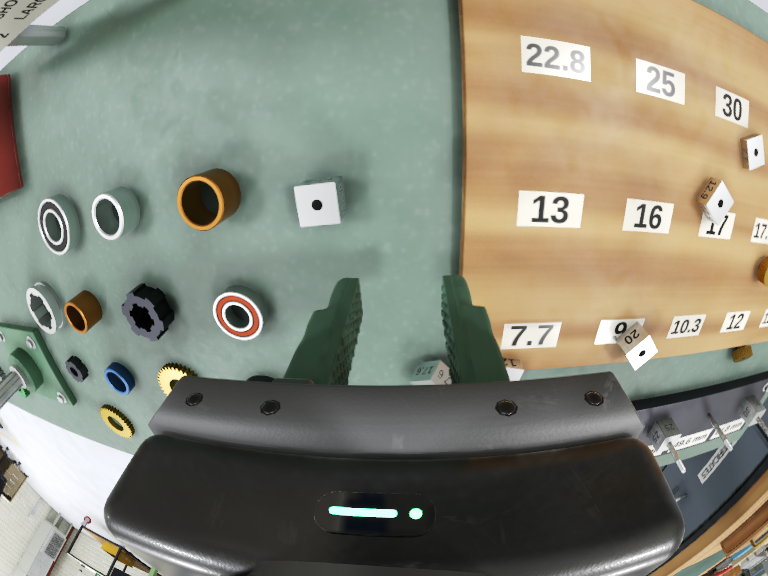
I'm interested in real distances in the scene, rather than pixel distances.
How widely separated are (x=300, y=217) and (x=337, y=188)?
0.03 m

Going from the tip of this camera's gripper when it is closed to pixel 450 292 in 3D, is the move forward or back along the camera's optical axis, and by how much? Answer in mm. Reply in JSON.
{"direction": "back", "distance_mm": 22}

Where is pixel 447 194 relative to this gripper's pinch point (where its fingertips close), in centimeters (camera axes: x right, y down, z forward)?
(3.1, -6.0, 4.4)

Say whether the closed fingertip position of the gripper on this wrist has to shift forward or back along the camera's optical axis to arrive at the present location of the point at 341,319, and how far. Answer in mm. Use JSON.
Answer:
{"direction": "back", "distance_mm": 35}

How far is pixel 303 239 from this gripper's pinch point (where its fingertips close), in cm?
9.6

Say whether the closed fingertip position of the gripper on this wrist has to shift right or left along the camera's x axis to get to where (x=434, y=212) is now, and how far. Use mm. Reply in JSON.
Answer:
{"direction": "right", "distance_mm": 23}

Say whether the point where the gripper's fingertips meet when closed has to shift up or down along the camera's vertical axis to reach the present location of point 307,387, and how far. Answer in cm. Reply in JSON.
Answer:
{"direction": "down", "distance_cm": 1.9}

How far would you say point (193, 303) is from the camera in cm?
25.9

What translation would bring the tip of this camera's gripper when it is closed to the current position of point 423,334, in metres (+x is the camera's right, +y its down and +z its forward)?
(0.021, 0.031, 0.092)

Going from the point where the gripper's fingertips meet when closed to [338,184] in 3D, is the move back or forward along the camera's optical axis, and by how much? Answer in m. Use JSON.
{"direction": "forward", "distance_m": 0.032}

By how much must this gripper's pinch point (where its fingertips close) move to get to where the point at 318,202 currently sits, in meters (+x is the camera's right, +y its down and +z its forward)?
(-0.048, -0.055, 0.043)

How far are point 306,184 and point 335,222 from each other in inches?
1.09

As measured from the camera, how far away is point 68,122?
0.19 metres

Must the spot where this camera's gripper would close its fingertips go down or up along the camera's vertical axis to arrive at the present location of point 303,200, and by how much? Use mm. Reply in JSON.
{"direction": "up", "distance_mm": 53}

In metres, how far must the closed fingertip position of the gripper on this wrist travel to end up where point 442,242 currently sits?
0.07

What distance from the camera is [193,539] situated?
0.136ft

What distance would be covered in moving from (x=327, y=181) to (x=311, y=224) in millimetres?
27

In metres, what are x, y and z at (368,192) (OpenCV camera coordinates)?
(-0.010, -0.059, 0.211)

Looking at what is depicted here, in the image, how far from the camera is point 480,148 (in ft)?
0.60

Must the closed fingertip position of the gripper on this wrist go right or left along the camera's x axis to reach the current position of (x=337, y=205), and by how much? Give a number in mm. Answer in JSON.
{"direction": "left", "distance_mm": 34}
